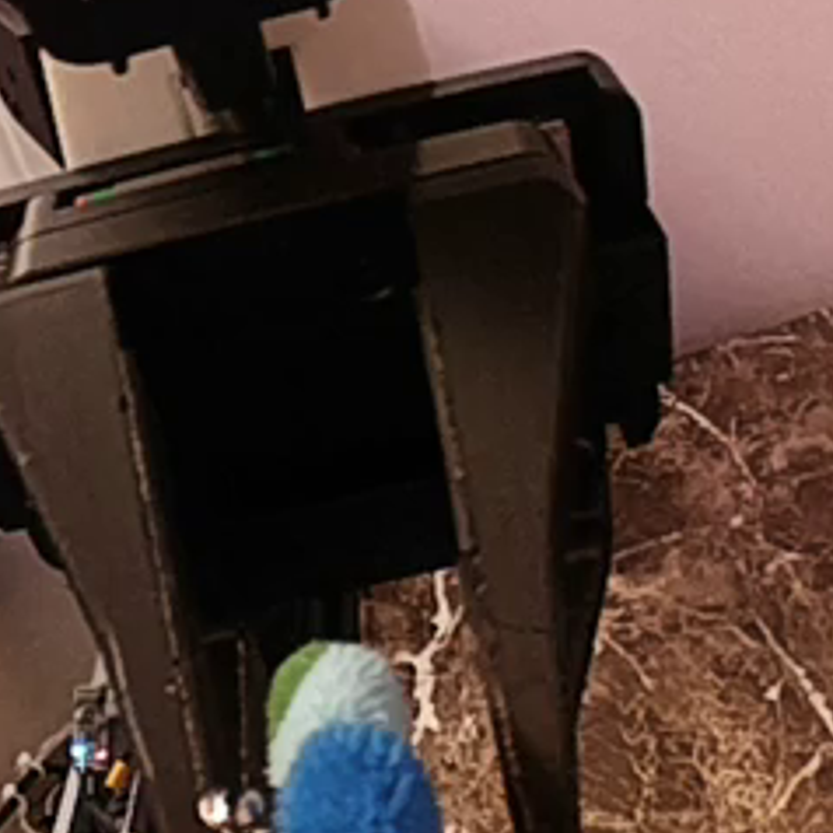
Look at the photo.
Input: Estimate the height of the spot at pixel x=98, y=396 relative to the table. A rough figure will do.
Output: about 30 cm
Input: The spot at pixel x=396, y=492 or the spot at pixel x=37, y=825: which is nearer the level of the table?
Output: the spot at pixel x=37, y=825
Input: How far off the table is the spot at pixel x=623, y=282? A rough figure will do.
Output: about 28 cm
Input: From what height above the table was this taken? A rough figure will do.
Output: about 35 cm
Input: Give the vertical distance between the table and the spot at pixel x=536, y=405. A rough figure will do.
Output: about 29 cm
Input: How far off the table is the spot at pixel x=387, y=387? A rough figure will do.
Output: about 28 cm
